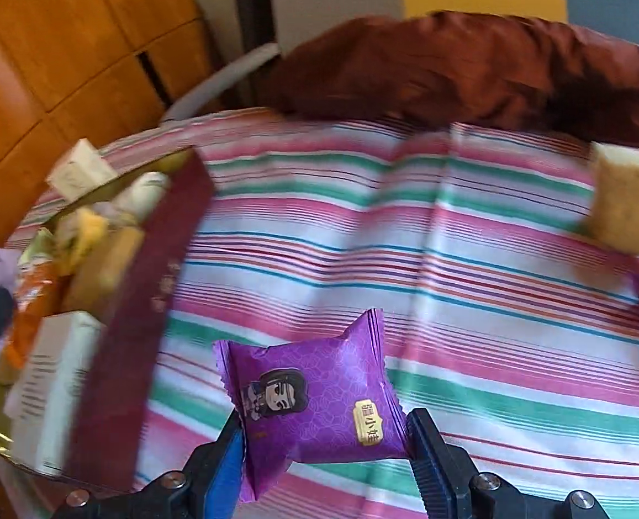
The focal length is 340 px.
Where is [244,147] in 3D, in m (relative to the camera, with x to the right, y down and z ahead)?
(-0.077, -0.120, 0.337)

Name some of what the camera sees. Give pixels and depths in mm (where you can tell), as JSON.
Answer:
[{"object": "box", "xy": [138, 314], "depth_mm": 178}, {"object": "tan sponge", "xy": [635, 204]}, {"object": "purple snack packet", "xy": [315, 402], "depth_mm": 91}]

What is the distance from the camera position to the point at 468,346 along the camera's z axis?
0.145 meters

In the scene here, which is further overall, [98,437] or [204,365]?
[204,365]

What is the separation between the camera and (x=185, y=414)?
15.9cm

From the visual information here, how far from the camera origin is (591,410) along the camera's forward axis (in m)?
0.108

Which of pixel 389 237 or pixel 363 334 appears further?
pixel 389 237

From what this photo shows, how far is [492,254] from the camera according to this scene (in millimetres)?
177

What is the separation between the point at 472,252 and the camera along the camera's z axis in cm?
18.1

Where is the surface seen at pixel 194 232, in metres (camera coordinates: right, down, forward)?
(-0.095, -0.023, 0.249)

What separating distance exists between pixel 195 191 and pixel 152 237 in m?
0.070

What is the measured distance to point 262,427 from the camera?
0.299 feet

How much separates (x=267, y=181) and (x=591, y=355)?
0.257 metres

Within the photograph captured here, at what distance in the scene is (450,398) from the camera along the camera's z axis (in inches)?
5.14

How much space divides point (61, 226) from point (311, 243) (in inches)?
9.66

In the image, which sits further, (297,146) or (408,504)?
(297,146)

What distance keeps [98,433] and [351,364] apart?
0.135 m

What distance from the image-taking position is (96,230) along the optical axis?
8.39 inches
